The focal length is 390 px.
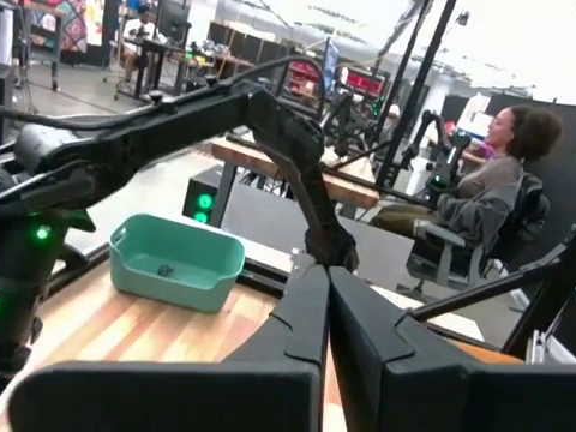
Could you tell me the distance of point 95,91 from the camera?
5.395 m

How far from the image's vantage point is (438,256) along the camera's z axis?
1863 millimetres

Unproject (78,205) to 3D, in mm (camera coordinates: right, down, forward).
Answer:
(-160, -8, 299)

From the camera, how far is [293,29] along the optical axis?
16.292 ft

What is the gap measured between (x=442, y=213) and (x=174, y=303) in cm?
162.1

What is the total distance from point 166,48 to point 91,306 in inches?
217.09

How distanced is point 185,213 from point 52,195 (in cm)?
211.5

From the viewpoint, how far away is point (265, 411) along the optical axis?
3.5 centimetres

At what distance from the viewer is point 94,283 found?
0.599m

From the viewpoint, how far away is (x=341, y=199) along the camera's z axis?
1.695 m

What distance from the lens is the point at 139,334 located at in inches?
20.98

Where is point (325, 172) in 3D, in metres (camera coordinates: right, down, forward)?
(0.176, -0.202, 1.803)

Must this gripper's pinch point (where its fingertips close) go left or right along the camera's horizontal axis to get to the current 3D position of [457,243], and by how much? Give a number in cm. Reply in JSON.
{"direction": "right", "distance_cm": 78.6}

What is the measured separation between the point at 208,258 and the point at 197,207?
64.53 inches

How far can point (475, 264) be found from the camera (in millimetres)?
1852

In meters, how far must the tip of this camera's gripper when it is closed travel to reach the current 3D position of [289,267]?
0.704

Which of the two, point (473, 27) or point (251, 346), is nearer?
point (251, 346)

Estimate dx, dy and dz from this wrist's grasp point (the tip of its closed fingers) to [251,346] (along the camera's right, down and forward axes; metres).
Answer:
(-0.018, 0.001, -0.047)

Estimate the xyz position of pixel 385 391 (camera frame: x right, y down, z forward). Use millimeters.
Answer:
(15, 27, 58)

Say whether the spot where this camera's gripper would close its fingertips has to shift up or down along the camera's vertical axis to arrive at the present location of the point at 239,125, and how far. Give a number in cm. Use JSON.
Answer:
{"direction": "up", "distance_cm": 11.0}

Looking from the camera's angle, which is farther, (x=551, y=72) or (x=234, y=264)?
(x=551, y=72)

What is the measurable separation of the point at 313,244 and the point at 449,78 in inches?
197.40

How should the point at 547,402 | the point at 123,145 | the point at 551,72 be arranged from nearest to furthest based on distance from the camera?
1. the point at 547,402
2. the point at 123,145
3. the point at 551,72

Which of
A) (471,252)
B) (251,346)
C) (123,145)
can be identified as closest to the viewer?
(251,346)

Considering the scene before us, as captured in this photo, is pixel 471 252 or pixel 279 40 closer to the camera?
pixel 471 252

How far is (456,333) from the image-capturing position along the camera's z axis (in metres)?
0.737

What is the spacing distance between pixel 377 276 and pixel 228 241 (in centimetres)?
118.7
